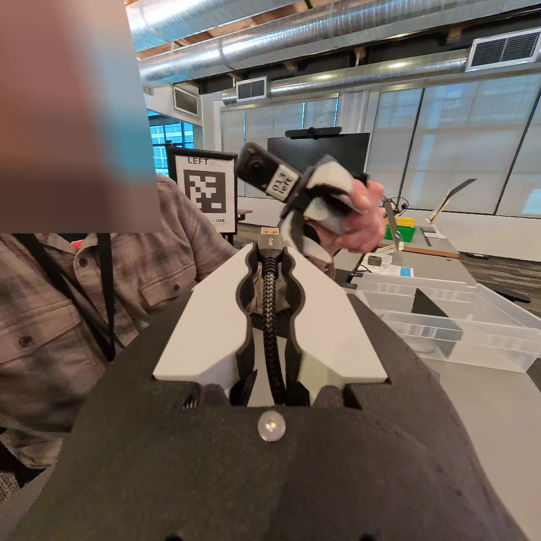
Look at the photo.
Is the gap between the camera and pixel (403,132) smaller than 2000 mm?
no
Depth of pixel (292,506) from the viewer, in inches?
About 1.6 in from the camera.
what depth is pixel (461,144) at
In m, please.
It's roughly 3.912 m from the lens.
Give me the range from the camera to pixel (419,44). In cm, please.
Estimated at 351.0 cm.
